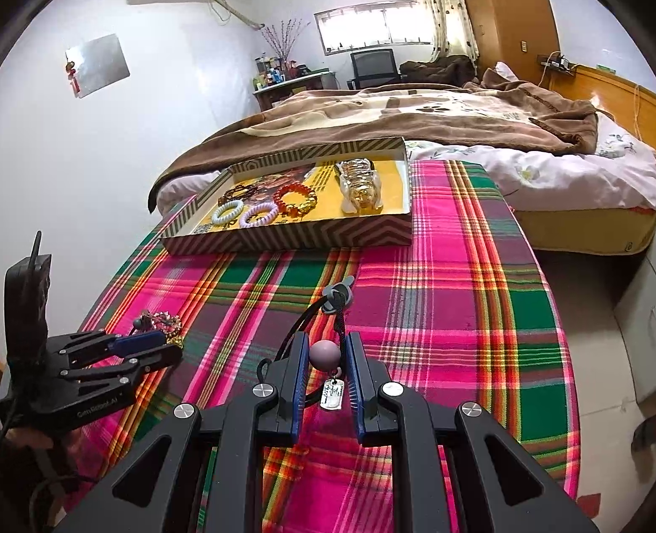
Identify whichever of the surface at (286, 401) and the surface at (218, 78) lies farther from the camera. Reply in plain English.
Of the surface at (286, 401) and the surface at (218, 78), the camera is farther from the surface at (218, 78).
how far the surface at (286, 401) from the surface at (169, 330)
Reply in plain English.
The Euclidean distance from the surface at (286, 401) to the surface at (169, 330) measures 200 millimetres.
How far is the surface at (223, 197) from where the picture was taken? Reply in plain English.
Judging by eye, the surface at (223, 197) is 387 millimetres from the camera.
Depth estimate for the surface at (169, 330), please. Reply in plain English.
The surface at (169, 330) sits 214 millimetres from the camera.
Estimate the extra distance from the camera to the surface at (439, 117) compared with the surface at (431, 131). Reply in plain English.
The surface at (439, 117) sits deeper in the scene than the surface at (431, 131), by 104 millimetres.
From the camera, how far is the surface at (506, 289)? Reply in plain English.
Measured from the camera, the surface at (506, 289) is 168 millimetres away.
Based on this photo, what's the distance between the surface at (223, 197) and the surface at (431, 131)? Reply in plain English.
distance from the surface at (223, 197) to the surface at (431, 131) is roughly 584 millimetres
